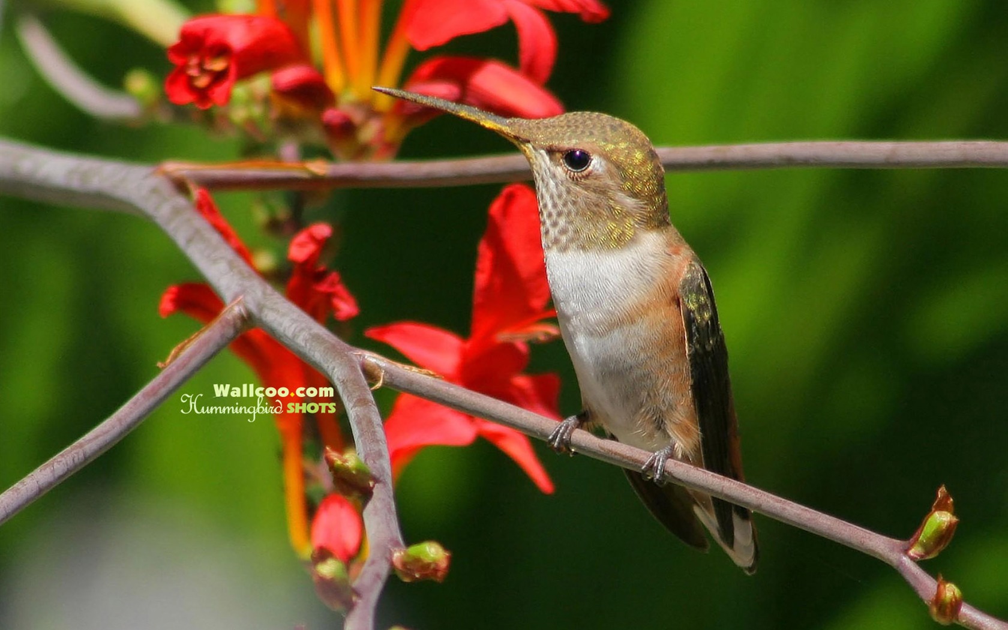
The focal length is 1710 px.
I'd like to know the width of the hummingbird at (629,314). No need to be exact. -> About 2 centimeters.
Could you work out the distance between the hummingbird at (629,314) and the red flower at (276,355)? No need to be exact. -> approx 4 centimeters
